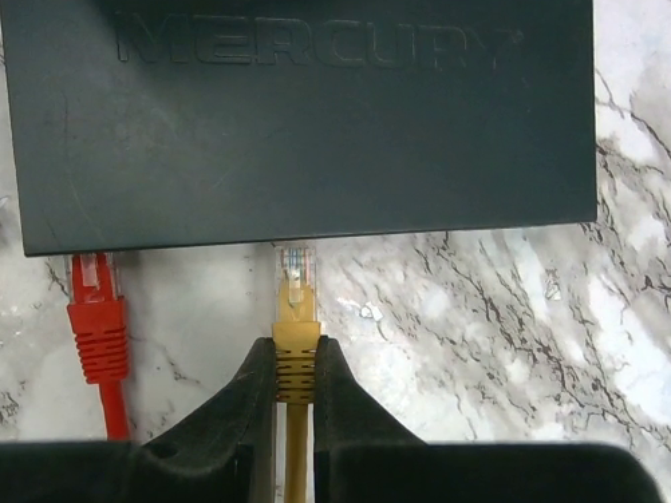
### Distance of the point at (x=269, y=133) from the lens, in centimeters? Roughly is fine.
That's 13 cm.

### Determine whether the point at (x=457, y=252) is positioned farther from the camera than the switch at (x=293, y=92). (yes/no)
Yes

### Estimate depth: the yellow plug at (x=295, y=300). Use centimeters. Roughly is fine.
The yellow plug at (x=295, y=300) sits about 14 cm away.

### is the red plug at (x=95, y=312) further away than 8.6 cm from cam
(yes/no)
Yes

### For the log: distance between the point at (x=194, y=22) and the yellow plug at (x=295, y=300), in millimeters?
The distance is about 74 mm.

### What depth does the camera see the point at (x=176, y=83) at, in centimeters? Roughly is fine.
Estimated at 13 cm.

